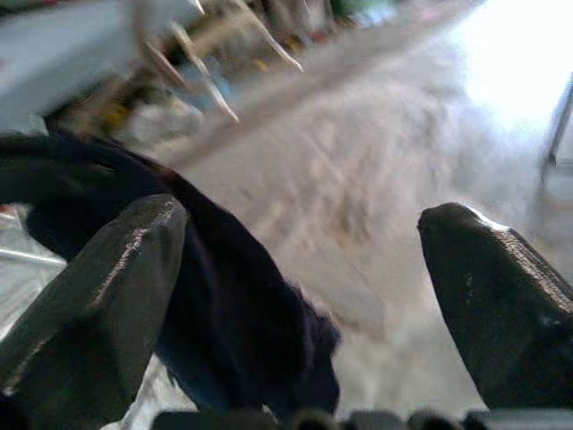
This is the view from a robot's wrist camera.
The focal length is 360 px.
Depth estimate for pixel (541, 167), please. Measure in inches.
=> 42.2
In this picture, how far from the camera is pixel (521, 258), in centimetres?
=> 6.8
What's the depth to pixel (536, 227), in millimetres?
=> 942
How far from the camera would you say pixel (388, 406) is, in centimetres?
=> 78.5
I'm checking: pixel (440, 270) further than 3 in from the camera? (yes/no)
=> Yes
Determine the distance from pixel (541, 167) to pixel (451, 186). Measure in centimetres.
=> 25.7
